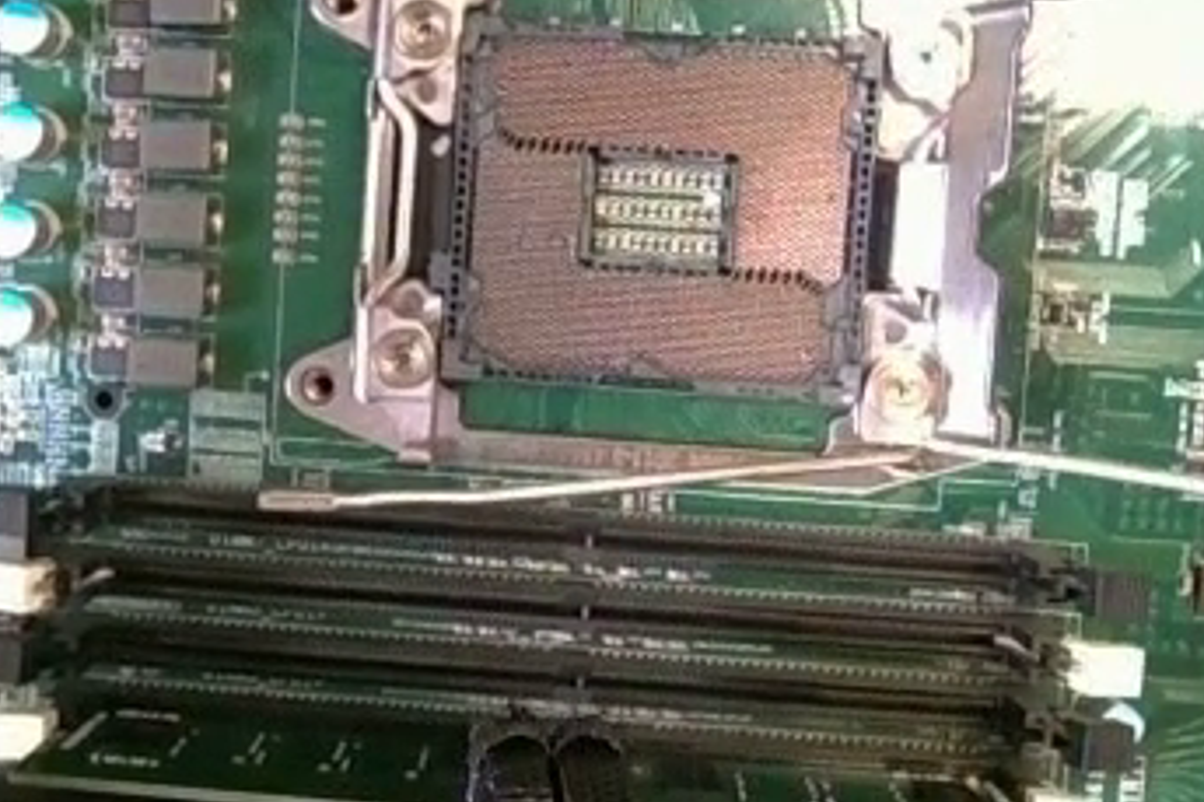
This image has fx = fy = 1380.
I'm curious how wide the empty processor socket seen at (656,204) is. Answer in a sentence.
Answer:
My estimate is 5.7 cm.
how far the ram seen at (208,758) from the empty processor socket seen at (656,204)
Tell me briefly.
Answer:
Close to 9.8 cm.
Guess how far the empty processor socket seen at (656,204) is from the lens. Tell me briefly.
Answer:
Close to 19.6 cm.
